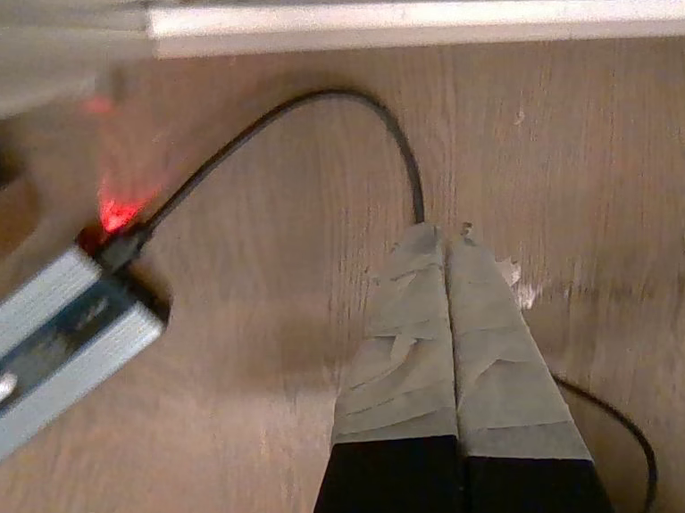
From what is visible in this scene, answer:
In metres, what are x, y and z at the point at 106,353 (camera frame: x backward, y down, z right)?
(-0.520, 0.086, -0.206)

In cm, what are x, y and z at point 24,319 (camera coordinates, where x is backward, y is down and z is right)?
(-49.8, 5.3, -26.3)

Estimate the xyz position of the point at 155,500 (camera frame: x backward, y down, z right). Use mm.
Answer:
(-641, 268, -203)

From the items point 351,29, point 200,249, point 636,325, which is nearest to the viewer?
point 351,29

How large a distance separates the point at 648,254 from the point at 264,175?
0.450 m

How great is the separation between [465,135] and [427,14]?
0.472ft

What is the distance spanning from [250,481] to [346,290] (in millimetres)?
249

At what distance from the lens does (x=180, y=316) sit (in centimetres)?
57.8

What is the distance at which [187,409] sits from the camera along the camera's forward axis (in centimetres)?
61.3

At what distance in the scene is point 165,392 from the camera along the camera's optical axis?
60.1 centimetres

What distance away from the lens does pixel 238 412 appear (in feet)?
2.046

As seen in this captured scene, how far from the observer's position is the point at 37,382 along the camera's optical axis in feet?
1.696

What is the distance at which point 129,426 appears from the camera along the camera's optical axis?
60.7 centimetres

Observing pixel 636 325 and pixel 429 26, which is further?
pixel 636 325

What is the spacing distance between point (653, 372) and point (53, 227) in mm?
701

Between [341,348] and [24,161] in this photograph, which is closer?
[24,161]

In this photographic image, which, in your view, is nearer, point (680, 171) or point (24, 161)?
point (24, 161)

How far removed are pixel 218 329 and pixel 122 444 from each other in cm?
16.2

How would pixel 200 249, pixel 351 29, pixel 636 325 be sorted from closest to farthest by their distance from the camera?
1. pixel 351 29
2. pixel 200 249
3. pixel 636 325

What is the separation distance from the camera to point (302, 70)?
1.717 feet

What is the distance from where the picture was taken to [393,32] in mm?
476

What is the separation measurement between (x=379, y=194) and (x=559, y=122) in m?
0.201

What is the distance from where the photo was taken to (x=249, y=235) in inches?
22.16
